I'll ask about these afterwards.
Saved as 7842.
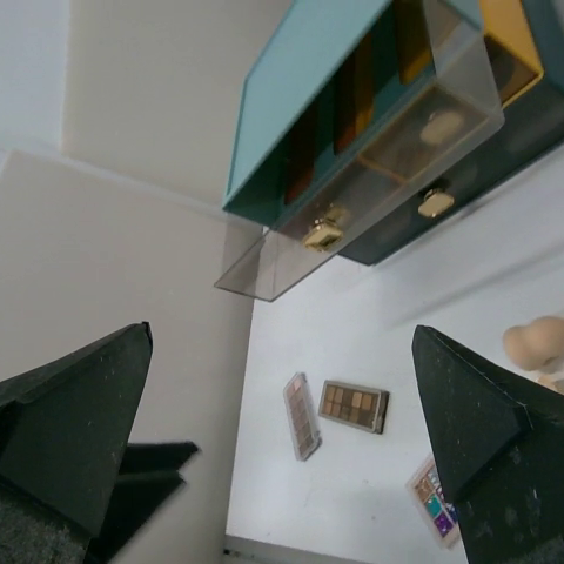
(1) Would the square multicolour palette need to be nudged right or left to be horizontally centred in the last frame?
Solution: Left
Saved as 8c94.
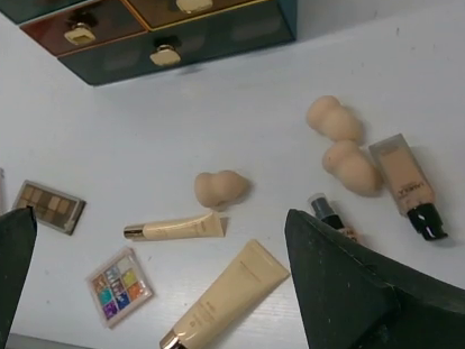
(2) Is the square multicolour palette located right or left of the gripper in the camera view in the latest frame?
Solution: Left
